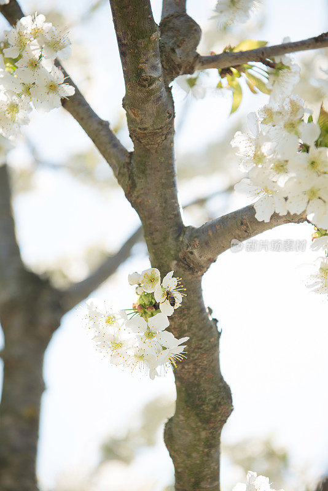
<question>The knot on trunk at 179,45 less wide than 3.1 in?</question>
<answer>yes</answer>
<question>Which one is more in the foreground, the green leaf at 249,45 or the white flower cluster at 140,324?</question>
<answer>white flower cluster</answer>
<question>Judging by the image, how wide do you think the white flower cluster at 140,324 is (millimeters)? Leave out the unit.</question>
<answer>85</answer>
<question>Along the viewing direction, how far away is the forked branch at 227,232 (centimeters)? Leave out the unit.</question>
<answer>48.9</answer>
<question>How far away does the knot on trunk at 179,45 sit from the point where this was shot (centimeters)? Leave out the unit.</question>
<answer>52.5</answer>
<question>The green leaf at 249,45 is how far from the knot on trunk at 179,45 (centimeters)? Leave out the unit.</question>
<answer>7.1</answer>
